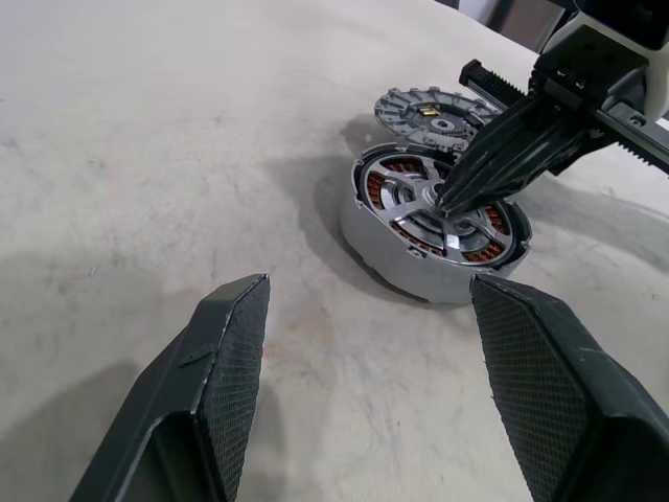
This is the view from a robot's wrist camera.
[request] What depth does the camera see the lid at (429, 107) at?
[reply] Approx. 248 millimetres
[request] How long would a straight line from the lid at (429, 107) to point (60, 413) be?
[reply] Approx. 232 millimetres
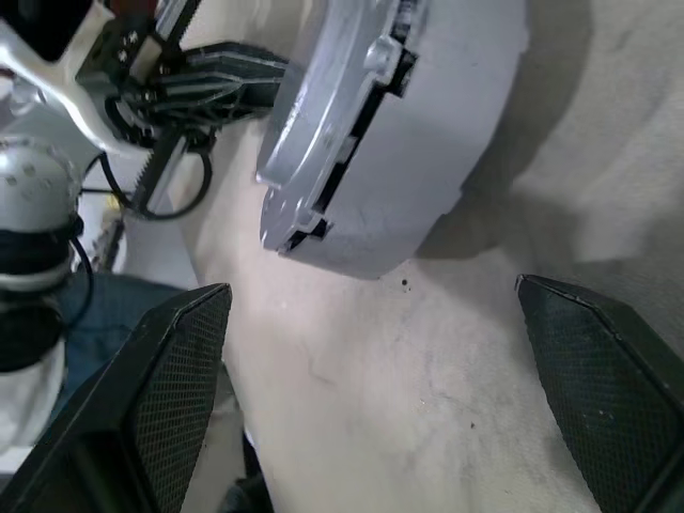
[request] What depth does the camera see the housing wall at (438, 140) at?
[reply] Approx. 81 millimetres
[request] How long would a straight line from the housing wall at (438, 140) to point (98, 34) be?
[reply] Approx. 159 millimetres
